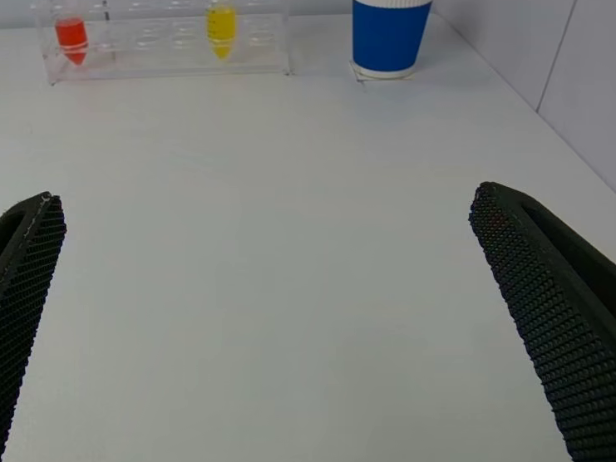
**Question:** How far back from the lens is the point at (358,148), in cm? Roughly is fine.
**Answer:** 42 cm

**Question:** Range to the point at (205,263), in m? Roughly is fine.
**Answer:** 0.31 m

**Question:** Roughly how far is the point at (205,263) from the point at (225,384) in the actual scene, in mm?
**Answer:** 85 mm

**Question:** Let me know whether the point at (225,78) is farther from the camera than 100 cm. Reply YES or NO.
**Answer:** NO

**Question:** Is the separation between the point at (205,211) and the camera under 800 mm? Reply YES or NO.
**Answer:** YES

